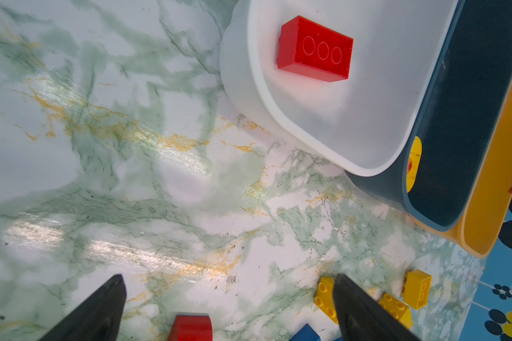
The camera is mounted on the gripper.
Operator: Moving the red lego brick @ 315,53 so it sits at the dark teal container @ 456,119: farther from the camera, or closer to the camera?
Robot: farther
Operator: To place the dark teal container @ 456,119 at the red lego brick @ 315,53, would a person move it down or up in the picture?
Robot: up
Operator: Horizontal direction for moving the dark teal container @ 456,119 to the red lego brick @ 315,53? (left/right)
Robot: left
